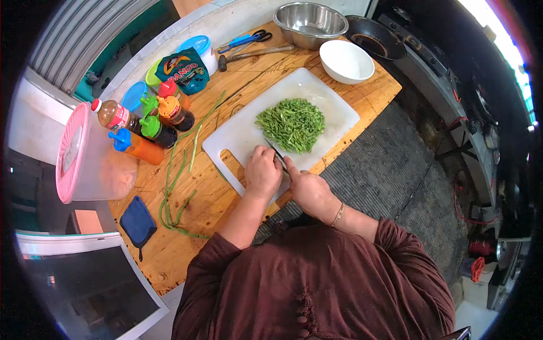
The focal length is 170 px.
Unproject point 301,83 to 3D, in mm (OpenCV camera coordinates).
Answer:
(81, -250, 479)

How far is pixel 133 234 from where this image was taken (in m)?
0.400

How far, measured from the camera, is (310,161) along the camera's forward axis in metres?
0.439

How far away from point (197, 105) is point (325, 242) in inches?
20.44

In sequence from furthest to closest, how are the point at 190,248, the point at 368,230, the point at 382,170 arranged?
the point at 382,170, the point at 190,248, the point at 368,230

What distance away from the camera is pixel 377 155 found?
1.269 meters

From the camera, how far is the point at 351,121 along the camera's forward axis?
1.490 ft

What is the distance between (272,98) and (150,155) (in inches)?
15.54

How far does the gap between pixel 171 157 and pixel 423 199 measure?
189.5 cm

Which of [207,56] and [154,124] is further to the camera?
[207,56]

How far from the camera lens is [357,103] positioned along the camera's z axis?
1.547ft

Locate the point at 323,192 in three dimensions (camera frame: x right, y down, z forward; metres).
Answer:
(0.098, 0.053, 0.340)

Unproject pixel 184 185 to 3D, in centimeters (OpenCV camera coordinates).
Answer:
(-25.4, 5.3, 44.6)

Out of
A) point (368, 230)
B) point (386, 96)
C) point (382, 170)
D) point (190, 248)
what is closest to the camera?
point (368, 230)

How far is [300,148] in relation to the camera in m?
0.435

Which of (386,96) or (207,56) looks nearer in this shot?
(207,56)

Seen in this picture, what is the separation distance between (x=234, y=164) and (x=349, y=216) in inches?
12.20

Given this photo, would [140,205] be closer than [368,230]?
No

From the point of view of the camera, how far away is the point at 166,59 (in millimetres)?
318

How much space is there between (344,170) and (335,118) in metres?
0.886

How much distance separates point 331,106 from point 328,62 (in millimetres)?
133

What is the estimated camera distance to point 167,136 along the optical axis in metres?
0.463

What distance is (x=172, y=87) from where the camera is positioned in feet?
1.274
